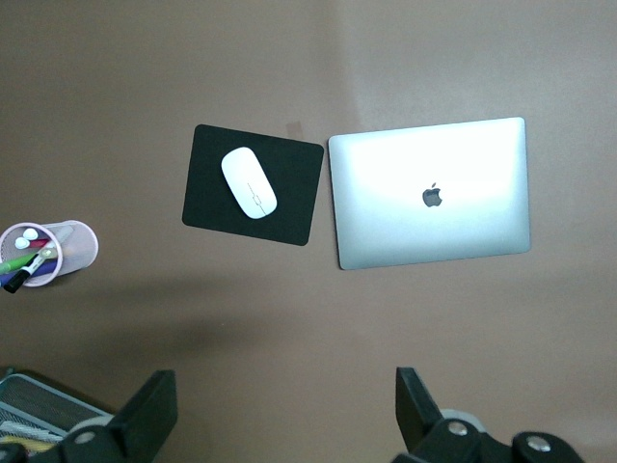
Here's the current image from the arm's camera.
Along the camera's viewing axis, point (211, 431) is 64.0 centimeters out.
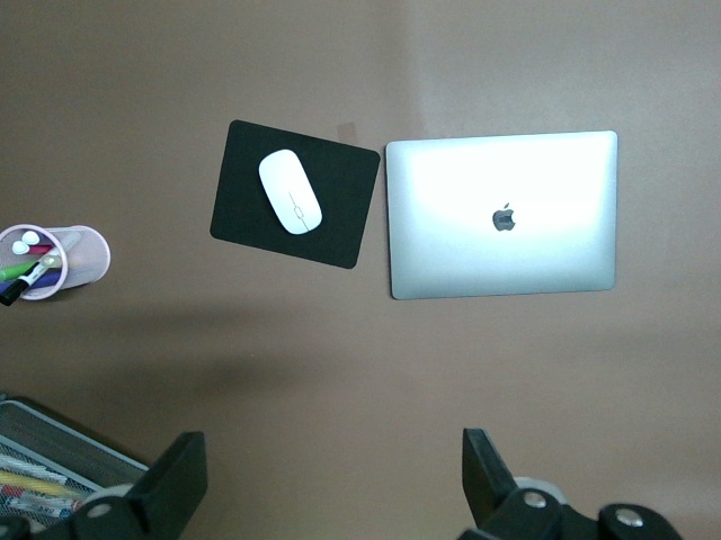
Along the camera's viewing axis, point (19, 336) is 62.9 centimeters out.
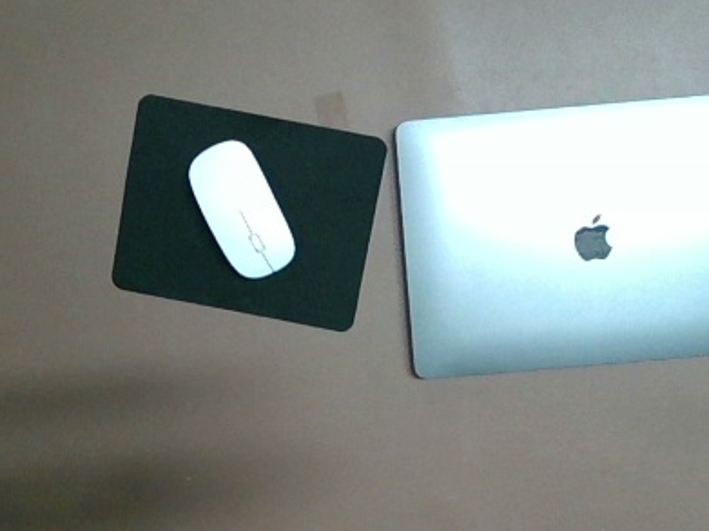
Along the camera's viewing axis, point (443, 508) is 59.6 centimeters out.
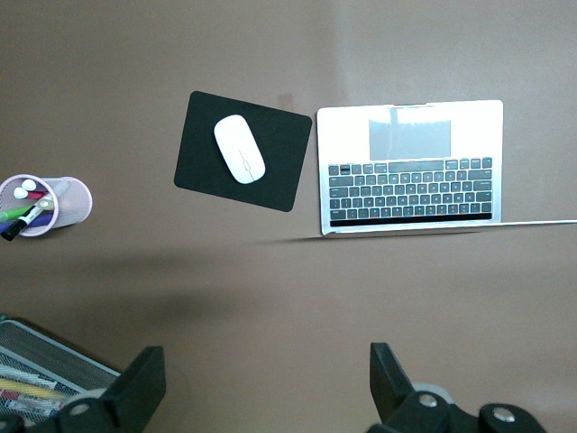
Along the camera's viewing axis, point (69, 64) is 57.4 centimeters out.
